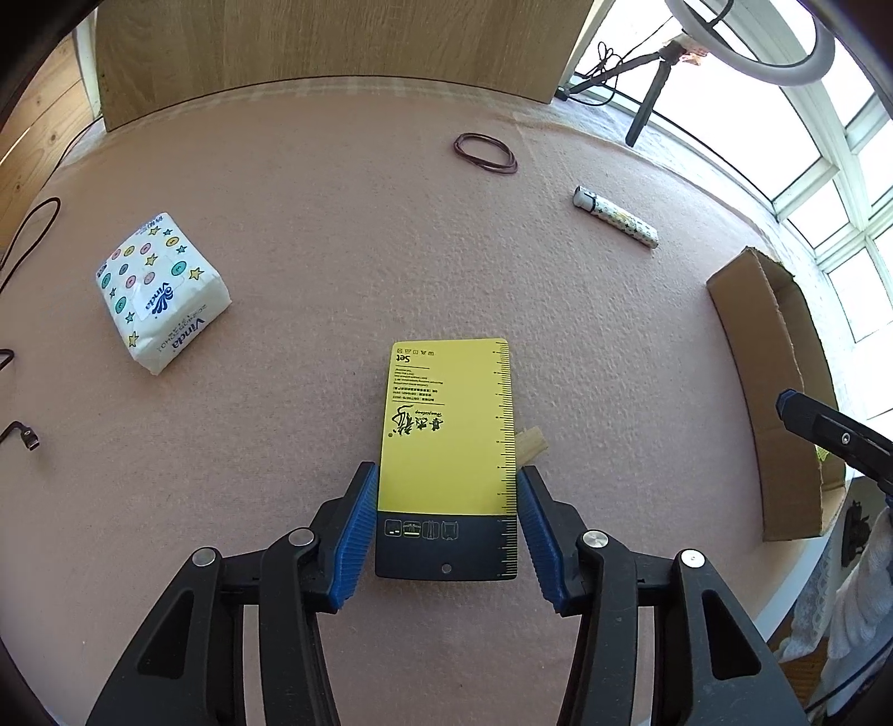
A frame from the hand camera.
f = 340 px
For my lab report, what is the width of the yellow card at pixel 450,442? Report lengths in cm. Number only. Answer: 5
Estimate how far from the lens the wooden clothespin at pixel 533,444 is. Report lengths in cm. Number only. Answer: 14
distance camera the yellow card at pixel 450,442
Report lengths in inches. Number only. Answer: 5
